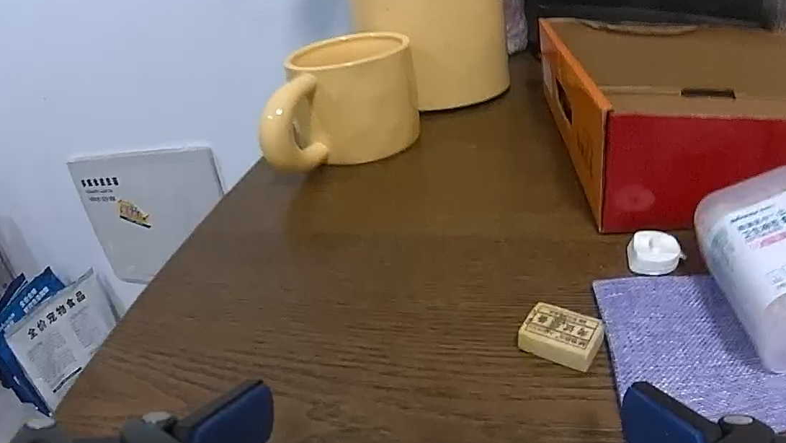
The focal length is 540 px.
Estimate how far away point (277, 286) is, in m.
0.277
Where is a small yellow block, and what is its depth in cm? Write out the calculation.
Pixel: (562, 335)
Endpoints: (523, 323), (599, 349)
Apparent size = sqrt((599 - 523)^2 + (349 - 323)^2) = 80 px
Physical size: about 3.4 cm
Distance = focal length * physical size / apparent size = 540 * 3.4 / 80 = 22.9 cm
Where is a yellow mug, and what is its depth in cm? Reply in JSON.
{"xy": [346, 104], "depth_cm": 35.4}
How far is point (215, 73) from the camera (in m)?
0.775
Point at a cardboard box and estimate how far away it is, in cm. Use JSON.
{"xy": [666, 117], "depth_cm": 23.9}
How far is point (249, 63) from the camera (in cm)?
75.6
